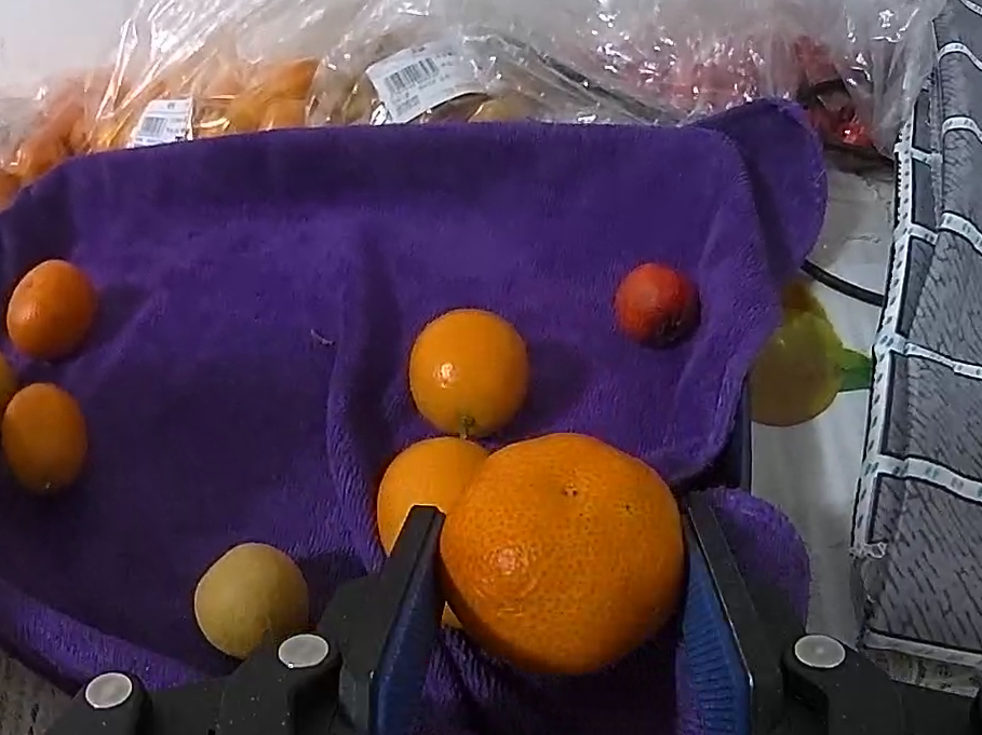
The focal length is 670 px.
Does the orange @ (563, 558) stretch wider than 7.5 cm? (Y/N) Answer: N.
